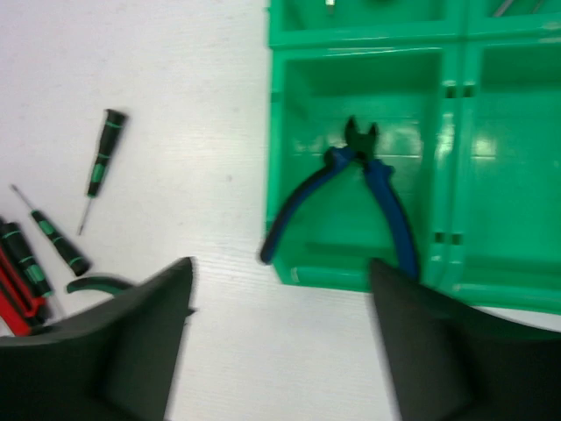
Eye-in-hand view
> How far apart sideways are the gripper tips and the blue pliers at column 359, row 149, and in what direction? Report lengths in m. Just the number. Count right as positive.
0.062
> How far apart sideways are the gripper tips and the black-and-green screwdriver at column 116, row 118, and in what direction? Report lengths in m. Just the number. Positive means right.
-0.166
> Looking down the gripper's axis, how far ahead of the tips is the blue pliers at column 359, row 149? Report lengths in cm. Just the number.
13.4
